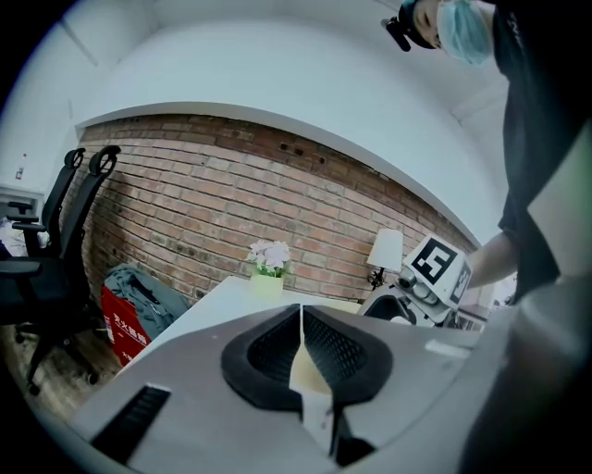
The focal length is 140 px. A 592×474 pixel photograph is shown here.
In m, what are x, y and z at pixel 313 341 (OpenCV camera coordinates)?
(0.012, 0.079, 0.091)

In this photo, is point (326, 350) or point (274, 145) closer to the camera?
point (326, 350)

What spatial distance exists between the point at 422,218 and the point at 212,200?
1.217 m

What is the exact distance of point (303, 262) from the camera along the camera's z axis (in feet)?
2.018

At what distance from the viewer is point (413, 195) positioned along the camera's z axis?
72.6 cm

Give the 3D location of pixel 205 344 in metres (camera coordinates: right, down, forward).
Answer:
(-0.042, 0.050, 0.048)

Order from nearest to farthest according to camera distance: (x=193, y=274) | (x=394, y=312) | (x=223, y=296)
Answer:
(x=394, y=312), (x=223, y=296), (x=193, y=274)

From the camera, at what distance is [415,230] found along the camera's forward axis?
729 millimetres

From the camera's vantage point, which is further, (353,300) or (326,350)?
(353,300)

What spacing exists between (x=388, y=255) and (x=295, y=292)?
438mm

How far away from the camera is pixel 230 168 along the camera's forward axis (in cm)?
56.2

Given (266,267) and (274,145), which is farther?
(274,145)

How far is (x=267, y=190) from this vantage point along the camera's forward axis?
0.589 metres

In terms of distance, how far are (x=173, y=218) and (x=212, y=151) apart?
0.366m

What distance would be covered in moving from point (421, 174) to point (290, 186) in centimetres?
71.5

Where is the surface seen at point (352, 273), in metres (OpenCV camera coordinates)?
(0.277, 0.186, 0.654)

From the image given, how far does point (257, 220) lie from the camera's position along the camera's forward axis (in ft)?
1.912

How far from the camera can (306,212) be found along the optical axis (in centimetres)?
61.7

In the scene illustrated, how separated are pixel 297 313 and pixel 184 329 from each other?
0.259m

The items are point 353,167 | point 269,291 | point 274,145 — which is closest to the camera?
point 269,291

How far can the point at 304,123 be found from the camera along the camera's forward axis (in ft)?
1.572

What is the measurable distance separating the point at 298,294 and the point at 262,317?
1.747 ft

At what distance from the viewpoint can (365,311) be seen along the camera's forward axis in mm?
217
